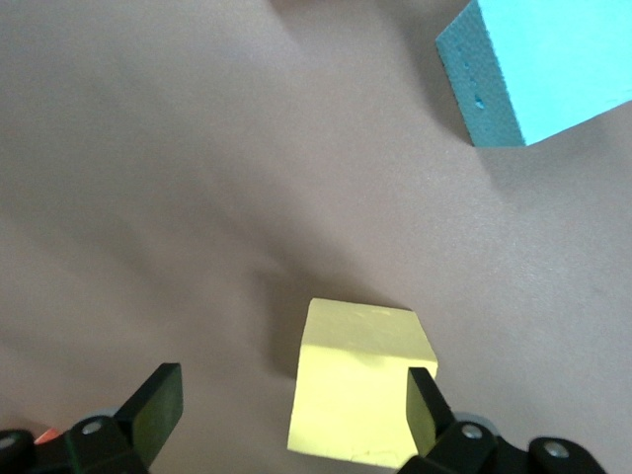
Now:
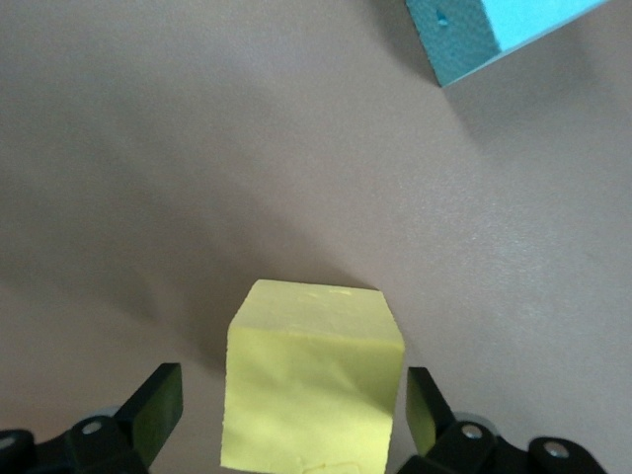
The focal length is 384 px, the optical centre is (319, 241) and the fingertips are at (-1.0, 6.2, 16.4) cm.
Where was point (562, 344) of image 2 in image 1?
[567, 361]
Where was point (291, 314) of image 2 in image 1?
[346, 333]
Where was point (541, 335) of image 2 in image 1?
[549, 353]
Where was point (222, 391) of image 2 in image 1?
[289, 391]
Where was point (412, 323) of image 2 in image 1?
[439, 338]
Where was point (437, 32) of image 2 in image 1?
[474, 109]
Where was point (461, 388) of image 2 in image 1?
[478, 395]
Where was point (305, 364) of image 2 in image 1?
[358, 375]
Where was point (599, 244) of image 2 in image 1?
[604, 280]
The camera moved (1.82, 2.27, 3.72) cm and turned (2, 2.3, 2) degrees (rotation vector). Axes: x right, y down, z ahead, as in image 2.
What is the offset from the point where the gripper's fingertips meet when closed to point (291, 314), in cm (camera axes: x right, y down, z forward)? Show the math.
In image 1: (346, 333)
Lens distortion: small
Corrected for the turn = (346, 333) rotated by (-2, -2.3, -2) degrees = (334, 346)
Disparity in x = 334 - 291 = 43 px
Pixels from centre = 334 - 319 = 15 px
Depth = (focal length * move right - pixels from centre * move ahead) / disparity = (384 * 1.82 - 15 * 3.72) / 43 = (698.88 - 55.8) / 43 = 643.08 / 43 = 15.0 cm
Right of the camera = (x - centre x) * depth / focal length = (291 - 319) * 15.0 / 384 = -1.1 cm
Down from the camera = (y - centre y) * depth / focal length = (314 - 241) * 15.0 / 384 = 2.9 cm
Offset = (right, down, depth) - fingertips = (-1.1, 2.9, 15.0) - (-1.0, 6.2, 16.4) = (-0.1, -3.3, -1.4) cm
Between the fingers? no
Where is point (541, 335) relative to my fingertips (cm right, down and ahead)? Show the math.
In image 1: (549, 353)
Lens distortion: small
Corrected for the turn = (549, 353) rotated by (-2, -2.3, -2) degrees = (535, 357)
Disparity in y = 357 - 335 = 22 px
Pixels from centre = 357 - 241 = 116 px
Depth = (focal length * move down - pixels from centre * move ahead) / disparity = (384 * 2.27 - 116 * 3.72) / 22 = (871.68 - 431.52) / 22 = 440.16 / 22 = 20.0 cm
Right of the camera ~ 11.7 cm
Down from the camera ~ 5.0 cm
Offset = (right, down, depth) - fingertips = (11.7, 5.0, 20.0) - (-1.0, 6.2, 16.4) = (12.7, -1.2, 3.6) cm
Between the fingers? no
